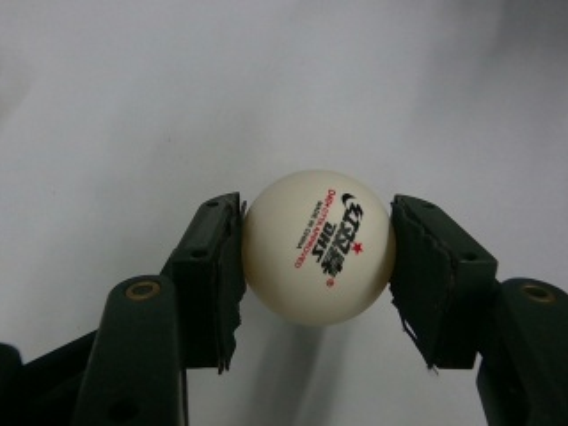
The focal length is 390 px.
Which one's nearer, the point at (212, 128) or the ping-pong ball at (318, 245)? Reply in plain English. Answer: The ping-pong ball at (318, 245), by the look of it.
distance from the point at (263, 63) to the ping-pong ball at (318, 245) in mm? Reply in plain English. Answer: About 125 millimeters apart.
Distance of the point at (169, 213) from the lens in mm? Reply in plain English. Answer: Its depth is about 152 millimeters.
